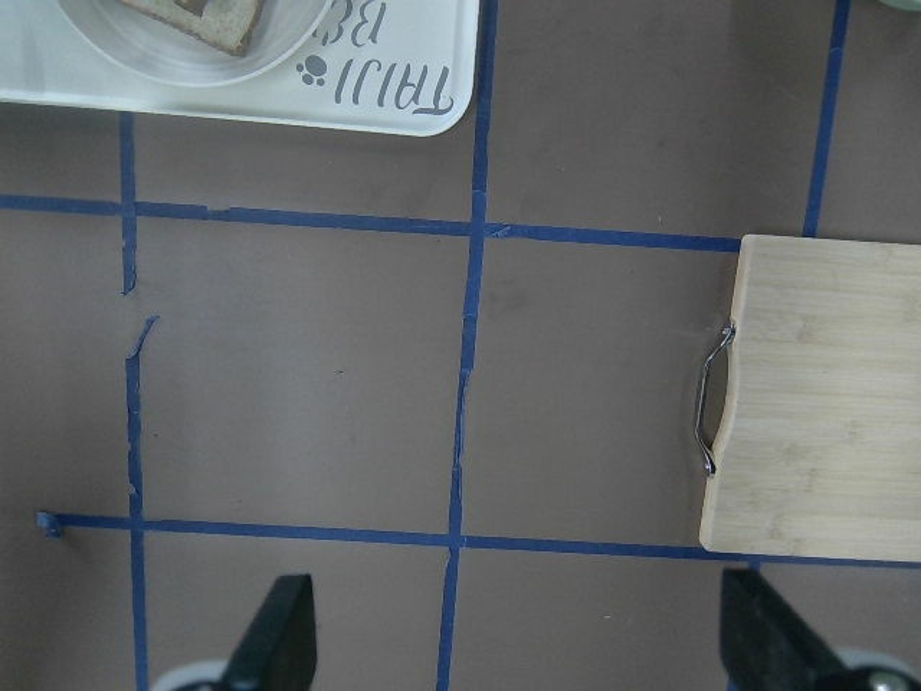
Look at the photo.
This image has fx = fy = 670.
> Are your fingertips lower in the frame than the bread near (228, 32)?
Yes.
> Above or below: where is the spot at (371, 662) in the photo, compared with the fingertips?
In the photo, the spot at (371, 662) is below the fingertips.
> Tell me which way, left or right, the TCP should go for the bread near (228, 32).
Looks like left.
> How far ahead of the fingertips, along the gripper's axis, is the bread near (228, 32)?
Around 29.3 cm forward.
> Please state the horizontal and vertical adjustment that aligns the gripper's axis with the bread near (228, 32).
It's 16.3 cm left and 22.7 cm up in the gripper's frame.
